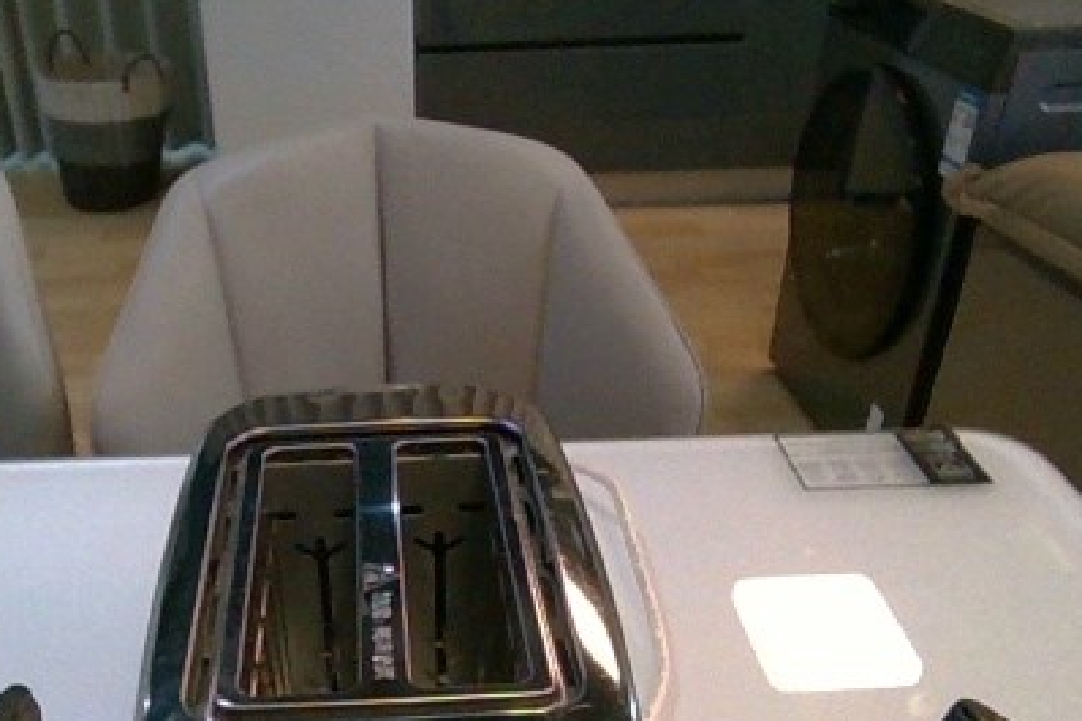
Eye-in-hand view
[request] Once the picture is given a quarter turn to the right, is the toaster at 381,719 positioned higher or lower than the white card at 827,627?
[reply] higher
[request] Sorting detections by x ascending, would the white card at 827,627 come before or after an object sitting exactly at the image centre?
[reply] after
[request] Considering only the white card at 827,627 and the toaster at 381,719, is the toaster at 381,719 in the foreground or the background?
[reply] the foreground
